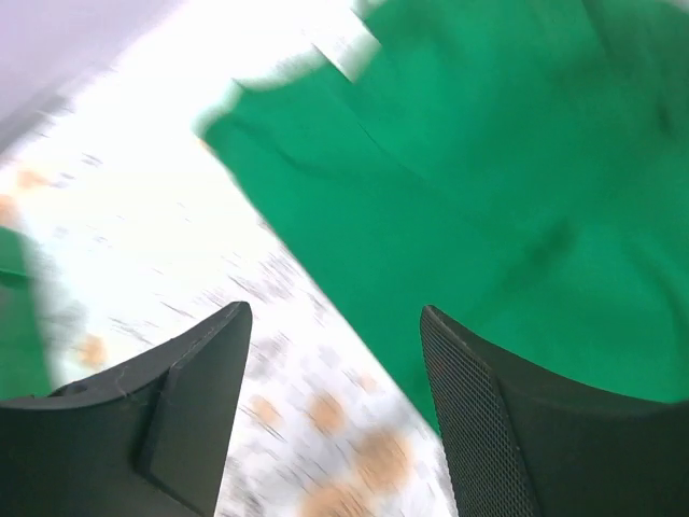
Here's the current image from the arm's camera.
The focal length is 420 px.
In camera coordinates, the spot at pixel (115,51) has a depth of 35.9 centimetres.
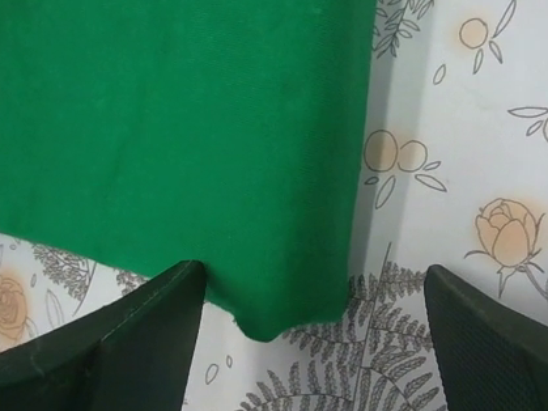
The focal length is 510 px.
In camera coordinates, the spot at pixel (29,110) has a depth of 20.6 centimetres.
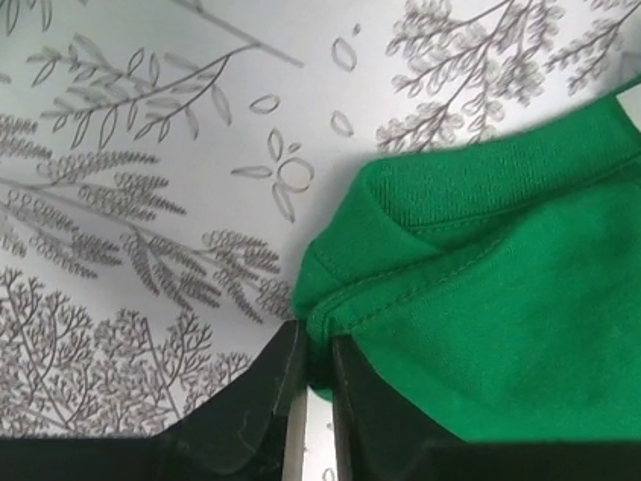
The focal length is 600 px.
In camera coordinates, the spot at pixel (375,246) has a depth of 14.1 centimetres.
